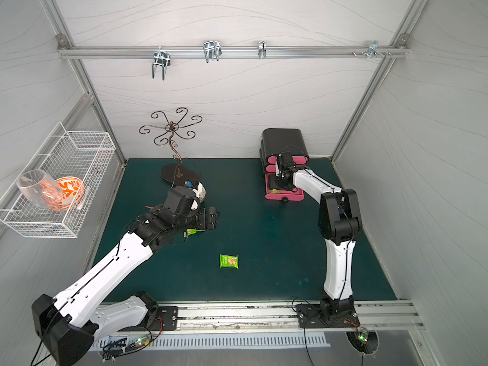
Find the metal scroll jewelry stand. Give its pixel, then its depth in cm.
(171, 174), 114.5 cm
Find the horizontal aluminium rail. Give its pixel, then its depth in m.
(64, 52), 0.788 m
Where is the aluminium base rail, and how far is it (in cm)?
(194, 316), 76.5 cm
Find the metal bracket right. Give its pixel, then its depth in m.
(373, 50), 0.784 m
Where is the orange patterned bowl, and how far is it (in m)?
(63, 194), 0.678 m
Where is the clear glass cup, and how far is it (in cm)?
(48, 193), 56.7 cm
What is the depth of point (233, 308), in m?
0.778
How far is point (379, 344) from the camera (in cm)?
71.0
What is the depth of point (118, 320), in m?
0.541
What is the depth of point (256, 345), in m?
0.712
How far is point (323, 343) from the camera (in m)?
0.713
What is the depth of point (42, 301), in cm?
39.6
